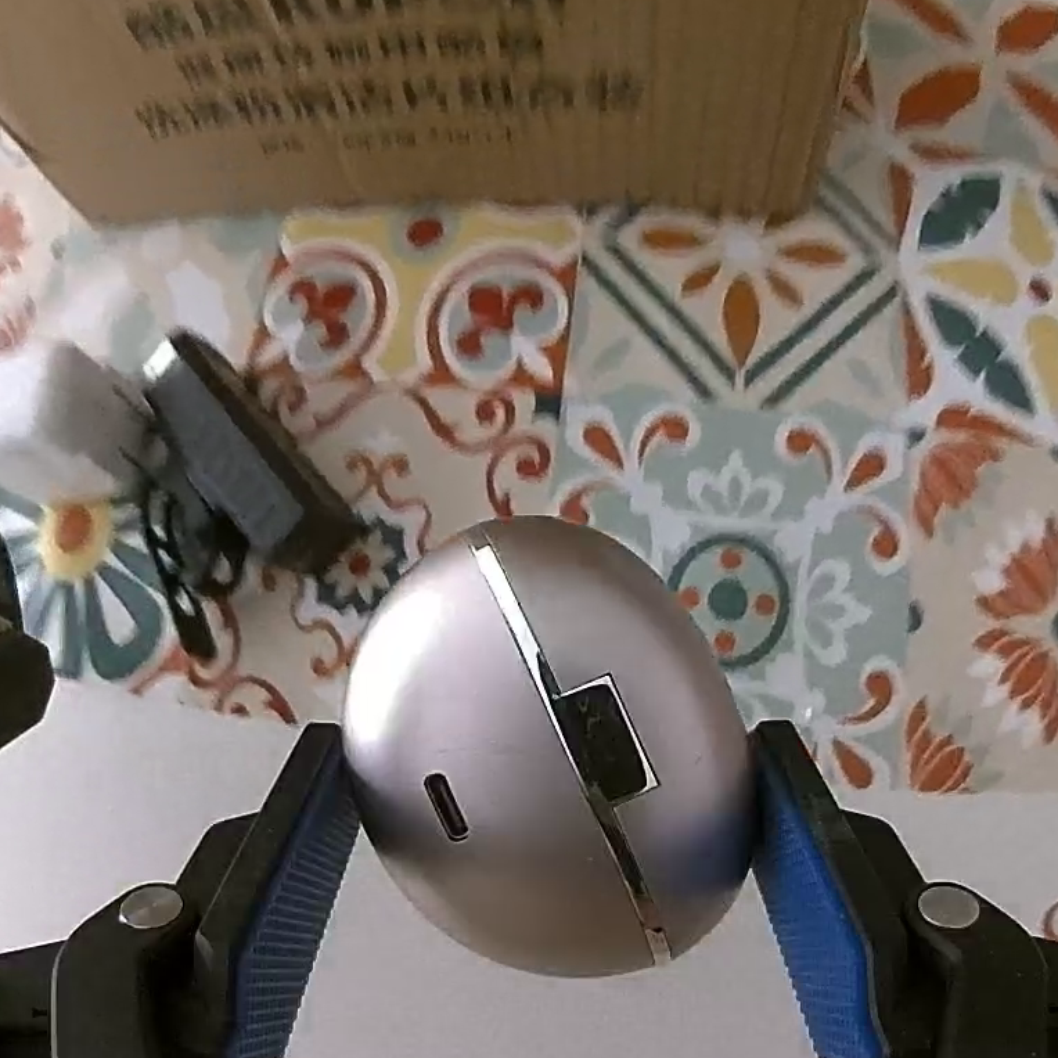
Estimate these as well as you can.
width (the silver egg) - 5.0 cm
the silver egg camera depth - 9.7 cm
